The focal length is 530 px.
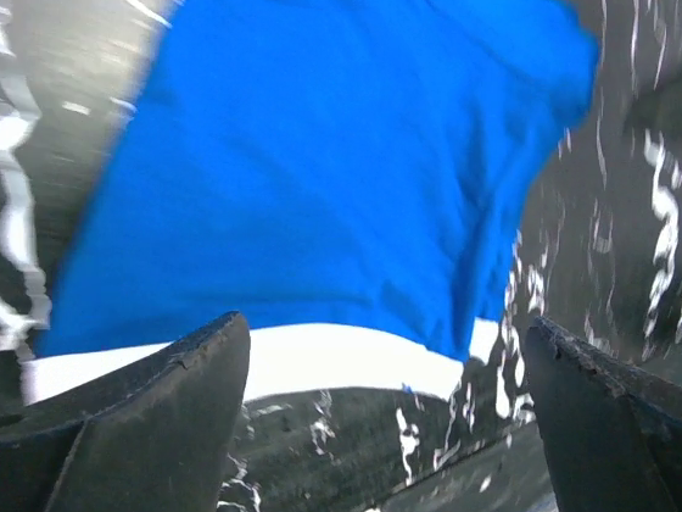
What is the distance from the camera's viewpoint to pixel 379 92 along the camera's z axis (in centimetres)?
22.2

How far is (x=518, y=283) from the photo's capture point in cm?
28.4

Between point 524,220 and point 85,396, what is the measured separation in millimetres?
238

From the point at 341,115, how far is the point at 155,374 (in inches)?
5.73

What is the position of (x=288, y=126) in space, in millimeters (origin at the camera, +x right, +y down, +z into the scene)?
(-20, -51, 210)

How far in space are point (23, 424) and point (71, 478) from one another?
0.037 ft

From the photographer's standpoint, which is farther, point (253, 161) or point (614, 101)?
point (614, 101)

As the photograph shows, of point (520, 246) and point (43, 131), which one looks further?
point (520, 246)

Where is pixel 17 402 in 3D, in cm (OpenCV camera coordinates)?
(-11.3, 5.2, 19.4)

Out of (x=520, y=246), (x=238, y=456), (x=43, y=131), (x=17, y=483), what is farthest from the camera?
(x=520, y=246)

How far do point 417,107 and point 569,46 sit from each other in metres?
0.099

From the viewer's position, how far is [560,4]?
0.260 metres

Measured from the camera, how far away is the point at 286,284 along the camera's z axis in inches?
8.64

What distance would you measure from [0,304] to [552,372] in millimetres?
177

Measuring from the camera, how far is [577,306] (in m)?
0.309

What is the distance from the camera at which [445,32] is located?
230mm

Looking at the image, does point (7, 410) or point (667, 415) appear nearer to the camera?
point (667, 415)

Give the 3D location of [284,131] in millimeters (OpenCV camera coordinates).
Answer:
(-21, -49, 209)

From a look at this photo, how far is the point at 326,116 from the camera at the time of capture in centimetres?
21.5

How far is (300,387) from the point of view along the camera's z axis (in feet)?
0.783

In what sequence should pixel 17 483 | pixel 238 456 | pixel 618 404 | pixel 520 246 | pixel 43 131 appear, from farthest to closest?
pixel 520 246
pixel 238 456
pixel 43 131
pixel 618 404
pixel 17 483

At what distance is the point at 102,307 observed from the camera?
19.6cm

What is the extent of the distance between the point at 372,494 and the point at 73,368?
0.155 metres
